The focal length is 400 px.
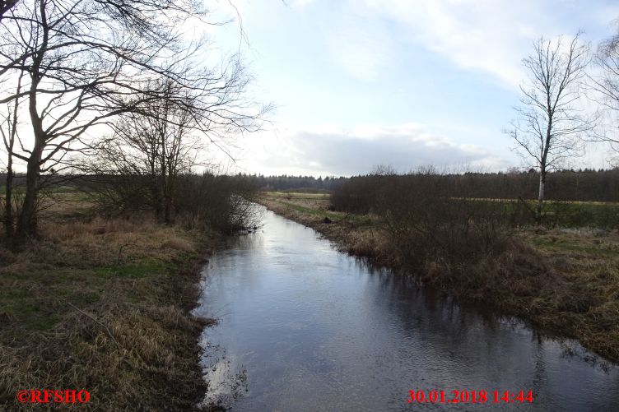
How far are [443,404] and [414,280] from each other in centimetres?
854

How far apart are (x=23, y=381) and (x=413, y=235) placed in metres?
13.6

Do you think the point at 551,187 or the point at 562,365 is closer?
the point at 562,365

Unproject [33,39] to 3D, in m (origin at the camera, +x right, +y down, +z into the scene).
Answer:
(-4.85, -2.93, 6.94)

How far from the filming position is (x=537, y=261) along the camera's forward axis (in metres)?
11.8

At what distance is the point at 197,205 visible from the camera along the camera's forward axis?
85.7 feet

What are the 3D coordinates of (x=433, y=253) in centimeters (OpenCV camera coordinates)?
(459, 177, 1465)

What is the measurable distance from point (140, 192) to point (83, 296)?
14.9 m

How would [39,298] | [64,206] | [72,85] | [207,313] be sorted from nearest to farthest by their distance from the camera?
[72,85] → [39,298] → [207,313] → [64,206]

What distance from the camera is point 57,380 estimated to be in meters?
4.63

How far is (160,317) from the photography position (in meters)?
7.88

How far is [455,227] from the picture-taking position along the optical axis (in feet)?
45.9

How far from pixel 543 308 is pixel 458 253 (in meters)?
3.60

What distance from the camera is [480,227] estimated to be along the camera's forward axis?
1327 cm

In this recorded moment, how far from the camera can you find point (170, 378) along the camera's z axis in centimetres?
604

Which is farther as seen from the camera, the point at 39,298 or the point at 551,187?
the point at 551,187

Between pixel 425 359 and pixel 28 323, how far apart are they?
6817 millimetres

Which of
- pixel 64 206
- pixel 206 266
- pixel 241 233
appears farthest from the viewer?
pixel 241 233

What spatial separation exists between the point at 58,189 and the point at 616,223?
25.3 m

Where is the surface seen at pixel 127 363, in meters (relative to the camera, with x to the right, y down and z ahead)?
(-2.64, 2.28, 5.72)

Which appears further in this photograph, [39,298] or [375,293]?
[375,293]

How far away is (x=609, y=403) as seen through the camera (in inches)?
247

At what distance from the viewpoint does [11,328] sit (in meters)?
5.59
